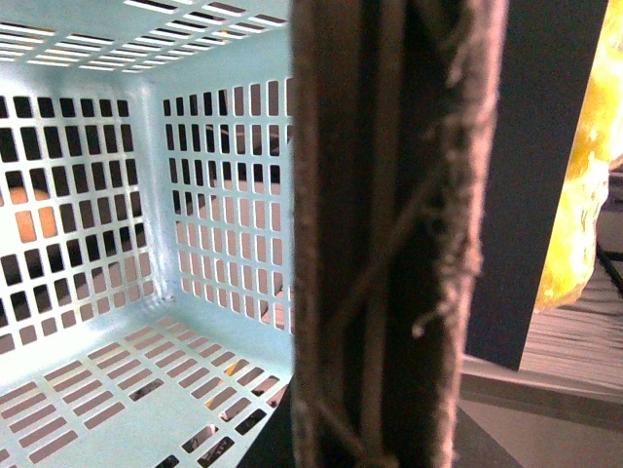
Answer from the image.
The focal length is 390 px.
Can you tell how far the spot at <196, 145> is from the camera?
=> 12.3 inches
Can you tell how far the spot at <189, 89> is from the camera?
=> 11.4 inches
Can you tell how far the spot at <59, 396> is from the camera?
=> 10.5 inches
